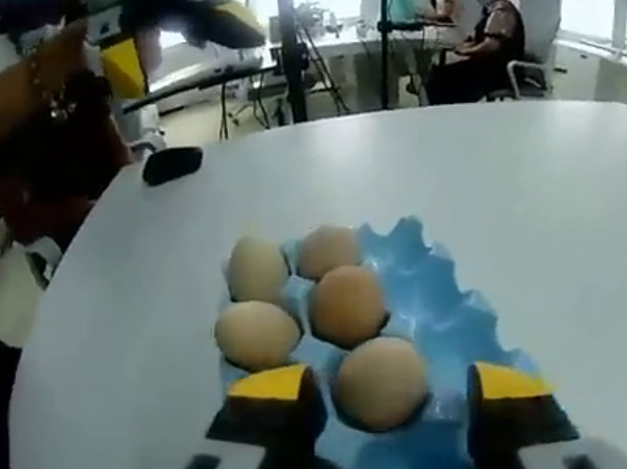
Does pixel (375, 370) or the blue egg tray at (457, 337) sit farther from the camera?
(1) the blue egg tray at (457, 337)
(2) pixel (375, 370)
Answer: 1
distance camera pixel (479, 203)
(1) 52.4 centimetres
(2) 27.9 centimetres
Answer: 2
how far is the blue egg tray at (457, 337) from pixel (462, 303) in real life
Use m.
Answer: 0.020 metres.
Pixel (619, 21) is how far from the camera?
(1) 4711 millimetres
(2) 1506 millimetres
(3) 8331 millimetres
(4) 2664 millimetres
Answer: 4
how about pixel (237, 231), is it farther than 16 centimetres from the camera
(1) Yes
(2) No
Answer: 1
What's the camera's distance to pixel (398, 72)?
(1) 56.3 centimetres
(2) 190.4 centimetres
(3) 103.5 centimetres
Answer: 2
